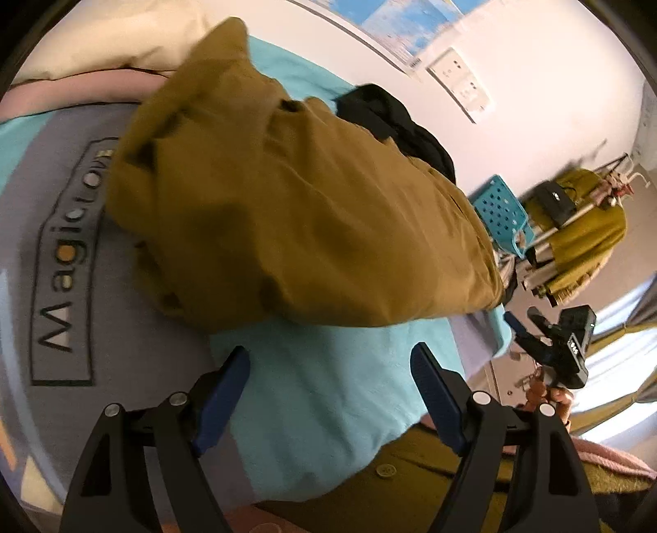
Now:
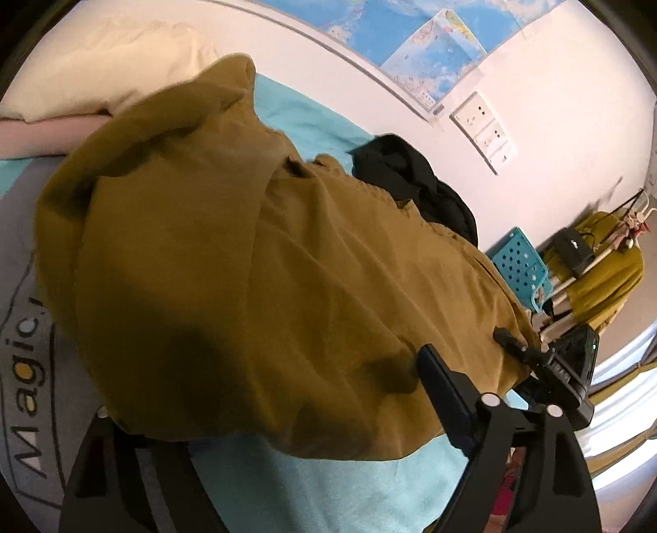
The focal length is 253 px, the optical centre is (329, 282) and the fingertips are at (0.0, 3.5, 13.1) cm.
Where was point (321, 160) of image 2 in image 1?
[309, 102]
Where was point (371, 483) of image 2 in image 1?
[368, 351]
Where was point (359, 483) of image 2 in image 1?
[358, 349]
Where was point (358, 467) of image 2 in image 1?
[356, 337]
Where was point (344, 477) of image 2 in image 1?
[345, 343]
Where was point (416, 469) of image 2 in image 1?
[405, 349]
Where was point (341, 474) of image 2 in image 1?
[343, 343]
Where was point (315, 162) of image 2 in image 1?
[305, 102]
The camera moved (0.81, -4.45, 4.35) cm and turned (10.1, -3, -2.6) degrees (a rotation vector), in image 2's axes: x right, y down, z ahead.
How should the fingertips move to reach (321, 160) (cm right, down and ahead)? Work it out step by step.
Same point in image 1: (309, 102)
Lens distortion: too large to triangulate
Estimated depth: about 24.0 cm
Right of the camera: about -0.8 cm
Down from the camera: about -12.6 cm
From the fingertips = (right, down, depth) - fingertips = (-0.8, -12.6, 24.0) - (0.0, 3.5, 13.1) = (-0.8, -16.1, 10.9) cm
Would closing now pinch that exact spot? no
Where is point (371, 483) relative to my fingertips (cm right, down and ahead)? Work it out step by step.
Same point in image 1: (368, 351)
Lens distortion: too large to triangulate
Estimated depth: about 11.8 cm
Right of the camera: about 2.6 cm
Down from the camera: about 12.4 cm
From the fingertips = (right, down, depth) - fingertips = (2.6, 12.4, 11.8) - (0.0, 3.5, 13.1) = (2.6, 8.9, -1.3) cm
Would closing now pinch that exact spot? no
